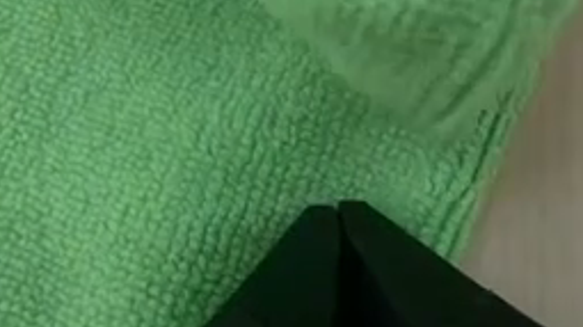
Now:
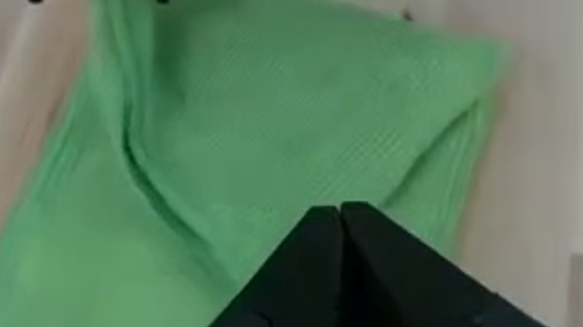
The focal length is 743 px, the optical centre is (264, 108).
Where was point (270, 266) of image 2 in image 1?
on the gripper
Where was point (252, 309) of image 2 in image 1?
on the gripper
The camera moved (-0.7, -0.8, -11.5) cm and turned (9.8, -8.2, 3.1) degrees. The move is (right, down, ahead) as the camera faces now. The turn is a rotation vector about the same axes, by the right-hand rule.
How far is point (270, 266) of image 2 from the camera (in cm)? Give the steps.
Same point in image 1: it moves with the camera, so can't triangulate
Depth ≈ 8.3 cm
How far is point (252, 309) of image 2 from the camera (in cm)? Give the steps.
Same point in image 1: it moves with the camera, so can't triangulate
Depth ≈ 7.2 cm
